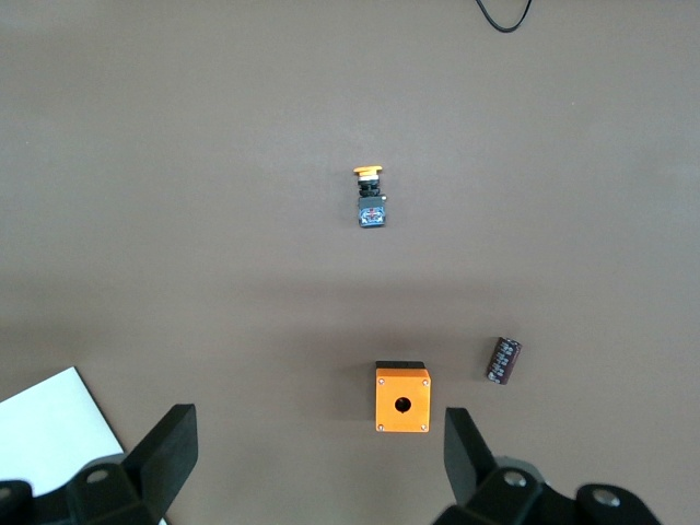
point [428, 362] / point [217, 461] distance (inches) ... 14.2
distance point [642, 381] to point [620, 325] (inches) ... 3.7
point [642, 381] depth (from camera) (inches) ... 24.3
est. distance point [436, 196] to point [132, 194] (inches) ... 17.1
